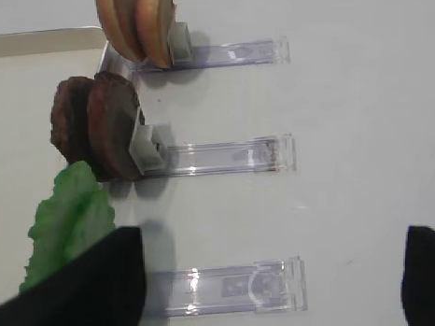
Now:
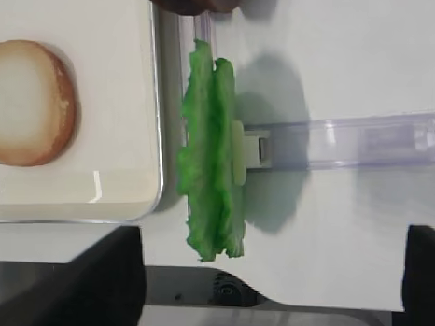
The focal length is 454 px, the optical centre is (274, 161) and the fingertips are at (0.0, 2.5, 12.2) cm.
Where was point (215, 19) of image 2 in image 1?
[113, 196]
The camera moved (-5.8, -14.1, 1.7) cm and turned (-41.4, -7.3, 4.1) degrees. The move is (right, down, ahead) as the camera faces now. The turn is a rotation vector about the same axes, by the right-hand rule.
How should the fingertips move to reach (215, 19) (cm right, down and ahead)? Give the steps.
Same point in image 1: (113, 196)
Lens distortion: small
Without the rotation = (113, 196) rotated by (41.4, 7.3, -4.1) degrees = (139, -161)
Shift in y = -161 − 19 = -180 px
Pixels from centre = -161 − 161 = -322 px
Depth = (focal length × move down − pixels from centre × move ahead) / shift = (454 × (-14.1) − (-322) × 1.7) / (-180) = (-6401.4 − (-547.4)) / (-180) = -5854 / (-180) = 32.5 cm
Right of the camera = (x − centre x) × depth / focal length = (215 − 274) × 32.5 / 454 = -4.2 cm
Down from the camera = (y − centre y) × depth / focal length = (19 − 161) × 32.5 / 454 = -10.2 cm
From the fingertips = (right, down, depth) − fingertips = (-4.2, -10.2, 32.5) − (0.0, 2.5, 12.2) = (-4.2, -12.7, 20.3) cm
Would the fingertips close on that exact spot? no
